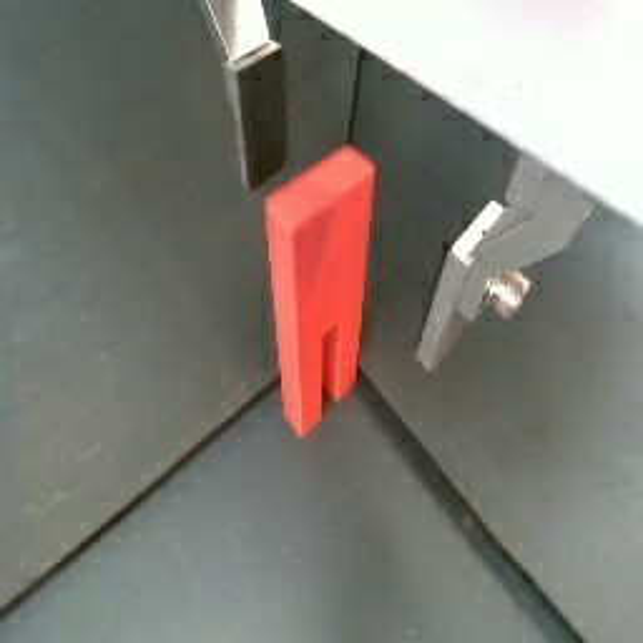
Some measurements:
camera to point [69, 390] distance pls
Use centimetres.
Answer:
Approximately 16.5 centimetres.
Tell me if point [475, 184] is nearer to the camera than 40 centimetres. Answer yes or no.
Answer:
yes
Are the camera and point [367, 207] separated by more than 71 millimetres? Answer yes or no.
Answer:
yes
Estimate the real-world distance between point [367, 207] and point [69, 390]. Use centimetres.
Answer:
roughly 13.6 centimetres
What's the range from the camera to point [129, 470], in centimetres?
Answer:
The depth is 17.7 centimetres.
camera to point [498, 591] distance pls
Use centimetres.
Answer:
It's roughly 16.4 centimetres from the lens.
